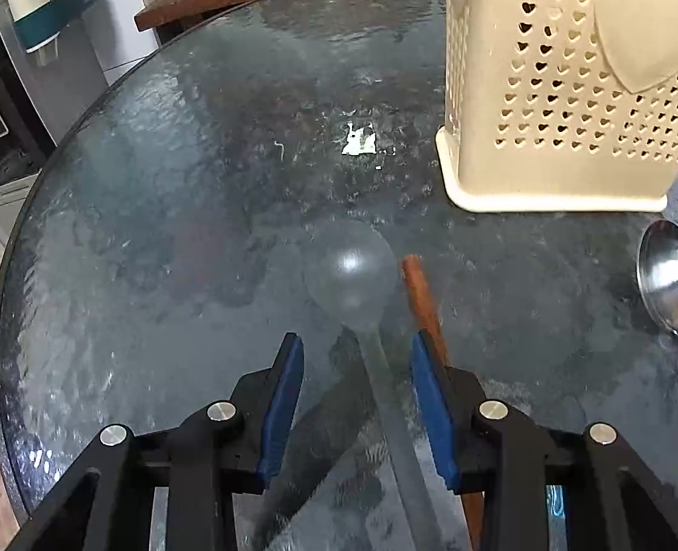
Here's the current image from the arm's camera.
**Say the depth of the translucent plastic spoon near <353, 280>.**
15 cm

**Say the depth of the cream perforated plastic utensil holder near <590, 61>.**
9 cm

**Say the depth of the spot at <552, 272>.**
14 cm

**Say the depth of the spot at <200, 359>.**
14 cm

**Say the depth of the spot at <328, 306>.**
15 cm

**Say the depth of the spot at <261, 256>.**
16 cm

